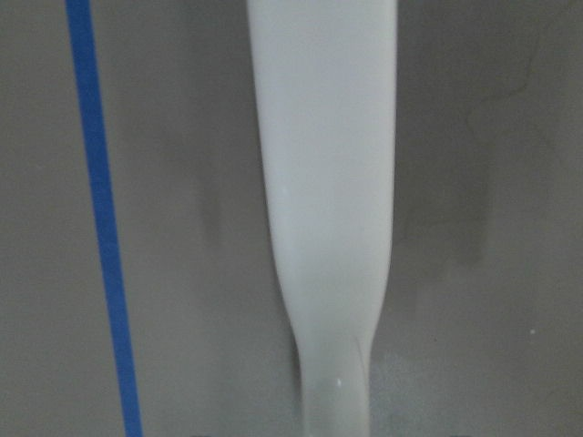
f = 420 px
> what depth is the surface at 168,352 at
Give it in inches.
8.4
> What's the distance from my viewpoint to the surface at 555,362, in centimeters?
19.8
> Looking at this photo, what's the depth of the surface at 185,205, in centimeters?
18.8
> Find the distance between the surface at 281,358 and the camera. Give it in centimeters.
21.0
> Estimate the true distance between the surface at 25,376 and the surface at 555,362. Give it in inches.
10.7
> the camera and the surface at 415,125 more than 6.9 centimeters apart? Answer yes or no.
yes
